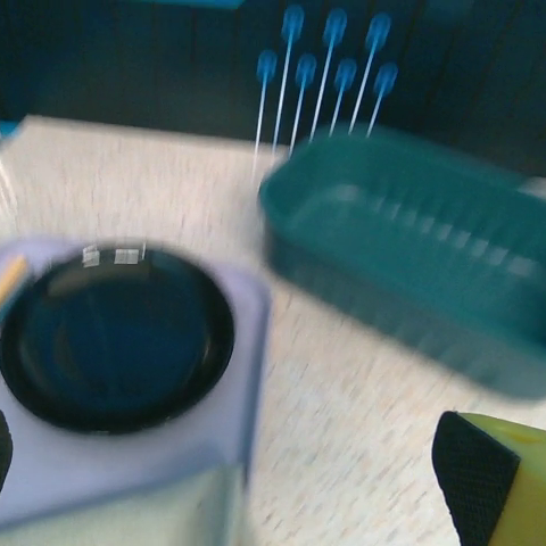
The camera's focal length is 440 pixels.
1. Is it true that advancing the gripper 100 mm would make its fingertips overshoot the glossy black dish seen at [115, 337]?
No
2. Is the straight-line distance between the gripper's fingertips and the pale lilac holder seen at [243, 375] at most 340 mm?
Yes
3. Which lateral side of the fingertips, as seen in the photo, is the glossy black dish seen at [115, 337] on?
Left
